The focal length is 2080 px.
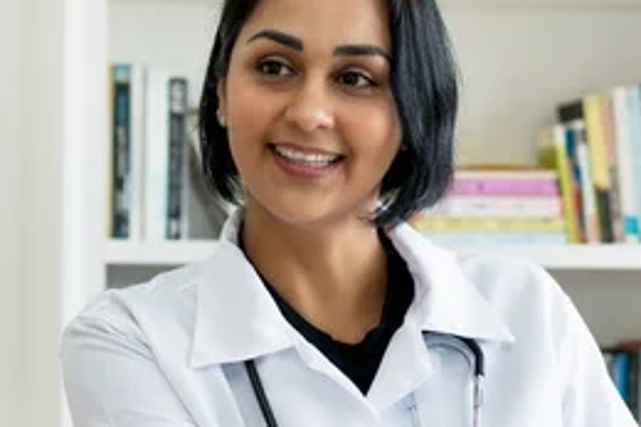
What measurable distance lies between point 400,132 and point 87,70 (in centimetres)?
100

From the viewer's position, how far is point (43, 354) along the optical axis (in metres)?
3.10

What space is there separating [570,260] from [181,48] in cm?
72

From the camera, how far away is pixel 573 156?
3287 mm

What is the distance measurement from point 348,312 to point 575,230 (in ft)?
3.79

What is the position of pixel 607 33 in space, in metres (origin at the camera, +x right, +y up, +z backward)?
(0.48, 0.30, -3.47)

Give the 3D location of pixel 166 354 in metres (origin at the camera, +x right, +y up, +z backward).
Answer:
(-0.15, -0.13, -1.99)

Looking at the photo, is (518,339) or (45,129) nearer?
(518,339)

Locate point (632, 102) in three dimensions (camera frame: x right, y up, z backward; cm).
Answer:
(49, 17, -330)

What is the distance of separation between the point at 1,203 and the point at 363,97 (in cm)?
115

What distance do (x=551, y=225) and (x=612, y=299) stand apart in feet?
0.89

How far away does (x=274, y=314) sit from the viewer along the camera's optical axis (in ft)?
6.74

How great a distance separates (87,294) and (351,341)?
1000 mm

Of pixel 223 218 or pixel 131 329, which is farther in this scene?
pixel 223 218

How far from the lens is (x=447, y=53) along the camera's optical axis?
2270 millimetres

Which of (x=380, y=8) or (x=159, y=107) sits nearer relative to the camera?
(x=380, y=8)

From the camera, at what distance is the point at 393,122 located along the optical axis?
86.8 inches

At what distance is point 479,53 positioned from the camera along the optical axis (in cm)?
344

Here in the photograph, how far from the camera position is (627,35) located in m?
3.47

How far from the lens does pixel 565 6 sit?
345 cm

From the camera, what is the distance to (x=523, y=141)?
3431 mm
